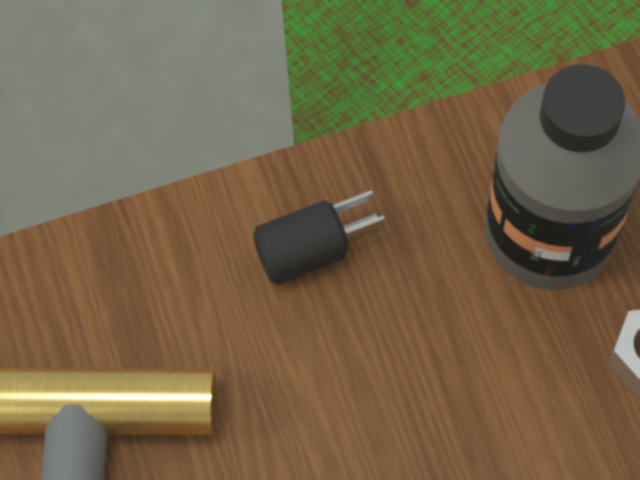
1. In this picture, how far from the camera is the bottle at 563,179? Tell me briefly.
It's 596mm away.
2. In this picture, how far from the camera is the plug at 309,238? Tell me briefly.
It's 658mm away.
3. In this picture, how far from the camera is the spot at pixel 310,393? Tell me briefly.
It's 659mm away.
